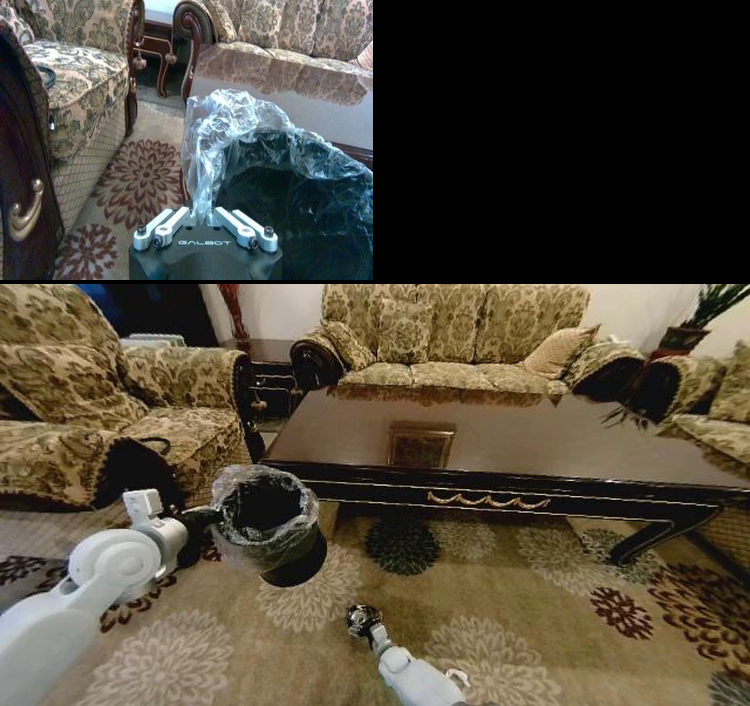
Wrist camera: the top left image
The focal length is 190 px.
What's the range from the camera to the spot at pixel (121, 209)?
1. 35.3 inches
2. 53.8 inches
1.
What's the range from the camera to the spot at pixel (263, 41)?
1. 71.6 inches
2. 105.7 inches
1.
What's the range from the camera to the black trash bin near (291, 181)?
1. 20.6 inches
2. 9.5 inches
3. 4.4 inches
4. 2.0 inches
2.
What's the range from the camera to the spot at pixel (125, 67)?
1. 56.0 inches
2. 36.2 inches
2.
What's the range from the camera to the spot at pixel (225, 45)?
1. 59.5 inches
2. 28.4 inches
1.
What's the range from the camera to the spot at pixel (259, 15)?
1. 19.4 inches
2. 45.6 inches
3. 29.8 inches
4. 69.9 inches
4.
